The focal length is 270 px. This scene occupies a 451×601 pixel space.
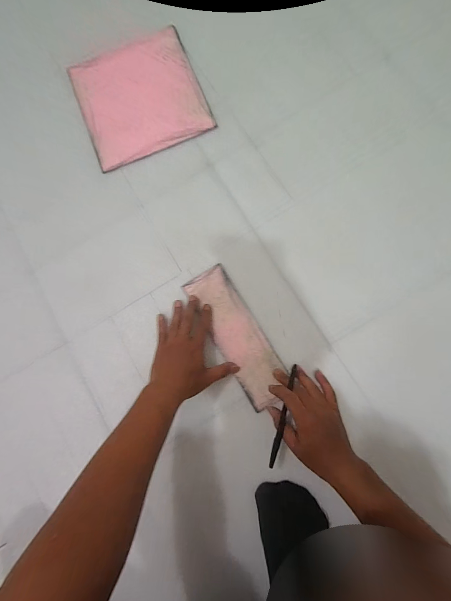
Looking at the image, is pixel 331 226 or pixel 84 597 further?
pixel 331 226

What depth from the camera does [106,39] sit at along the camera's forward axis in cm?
58.3

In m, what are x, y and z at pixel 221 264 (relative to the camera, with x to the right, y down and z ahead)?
(-0.007, -0.065, 0.487)

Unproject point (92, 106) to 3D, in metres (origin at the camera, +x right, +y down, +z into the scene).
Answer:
(-0.265, -0.386, 0.535)

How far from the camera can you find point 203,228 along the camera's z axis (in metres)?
0.497

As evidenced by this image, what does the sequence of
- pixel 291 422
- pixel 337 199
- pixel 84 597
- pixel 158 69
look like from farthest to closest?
1. pixel 158 69
2. pixel 337 199
3. pixel 291 422
4. pixel 84 597

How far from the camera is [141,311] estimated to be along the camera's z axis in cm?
48.6

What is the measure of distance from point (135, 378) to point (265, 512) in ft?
0.961

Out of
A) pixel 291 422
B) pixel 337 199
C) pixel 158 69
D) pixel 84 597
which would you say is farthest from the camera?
pixel 158 69

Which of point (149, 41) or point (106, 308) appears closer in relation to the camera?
point (106, 308)

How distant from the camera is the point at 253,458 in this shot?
43.4 cm

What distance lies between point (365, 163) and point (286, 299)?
26.8 cm

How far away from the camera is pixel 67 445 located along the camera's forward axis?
0.463 metres

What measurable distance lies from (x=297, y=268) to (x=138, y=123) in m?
0.420

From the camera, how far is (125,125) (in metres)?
0.527

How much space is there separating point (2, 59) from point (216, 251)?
0.641 metres

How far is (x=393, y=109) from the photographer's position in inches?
18.61

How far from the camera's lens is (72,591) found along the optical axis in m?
0.198

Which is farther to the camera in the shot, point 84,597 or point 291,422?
point 291,422

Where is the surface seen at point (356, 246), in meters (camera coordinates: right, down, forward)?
(0.223, -0.092, 0.457)

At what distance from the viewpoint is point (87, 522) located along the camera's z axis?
9.02 inches

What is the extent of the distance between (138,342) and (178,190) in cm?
29.1

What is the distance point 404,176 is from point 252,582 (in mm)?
677
